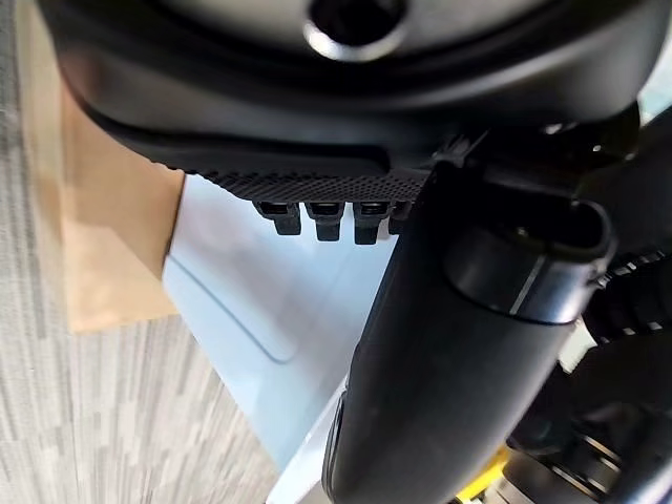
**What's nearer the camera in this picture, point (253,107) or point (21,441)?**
Point (253,107), I think.

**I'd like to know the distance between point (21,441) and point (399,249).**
Roughly 1183 mm in a straight line.

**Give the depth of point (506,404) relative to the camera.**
Estimated at 74 mm.

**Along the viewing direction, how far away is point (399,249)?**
Point (399,249) sits about 75 mm away.

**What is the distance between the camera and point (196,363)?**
It's about 1021 mm away.

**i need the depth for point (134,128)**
It's 61 mm away.

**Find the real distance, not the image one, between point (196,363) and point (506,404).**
I get 1115 mm.

